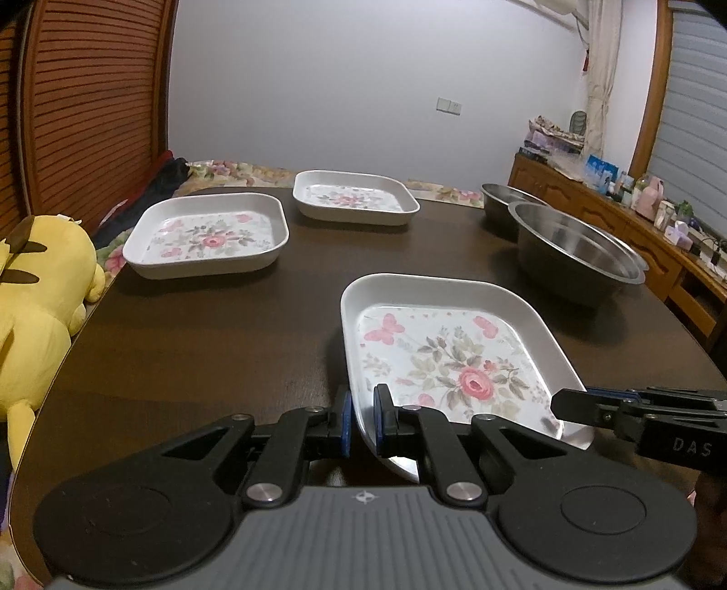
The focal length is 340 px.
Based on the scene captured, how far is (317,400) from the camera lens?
0.579 feet

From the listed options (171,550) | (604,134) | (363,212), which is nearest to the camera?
(171,550)

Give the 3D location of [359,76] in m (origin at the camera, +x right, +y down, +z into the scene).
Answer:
(-0.047, -1.479, 1.723)

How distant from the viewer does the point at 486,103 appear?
6.156ft

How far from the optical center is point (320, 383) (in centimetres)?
18.6

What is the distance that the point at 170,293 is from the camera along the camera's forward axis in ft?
0.745

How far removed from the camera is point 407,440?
99mm

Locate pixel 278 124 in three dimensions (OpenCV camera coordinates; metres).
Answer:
(-0.564, -1.207, 1.849)

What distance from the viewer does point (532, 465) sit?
0.201 feet

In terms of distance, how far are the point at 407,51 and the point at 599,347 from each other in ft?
7.143

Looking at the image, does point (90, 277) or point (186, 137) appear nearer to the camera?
point (90, 277)

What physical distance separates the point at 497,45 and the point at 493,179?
3.395 feet

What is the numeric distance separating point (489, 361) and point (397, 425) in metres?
0.126

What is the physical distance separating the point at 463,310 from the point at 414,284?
0.044 meters

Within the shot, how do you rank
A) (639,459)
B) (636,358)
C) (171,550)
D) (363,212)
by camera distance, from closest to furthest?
(171,550), (639,459), (636,358), (363,212)

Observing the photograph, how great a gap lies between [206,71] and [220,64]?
10.1 centimetres

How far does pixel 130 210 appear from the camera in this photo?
2.563ft

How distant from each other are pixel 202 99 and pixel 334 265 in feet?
7.067

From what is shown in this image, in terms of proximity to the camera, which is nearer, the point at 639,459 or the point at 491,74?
the point at 639,459

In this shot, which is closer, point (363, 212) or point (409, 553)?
point (409, 553)

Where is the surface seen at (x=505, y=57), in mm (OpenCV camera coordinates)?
(947, -1753, 1659)

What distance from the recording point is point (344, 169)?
2.105 m

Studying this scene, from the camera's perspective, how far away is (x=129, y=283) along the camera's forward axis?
0.228 metres
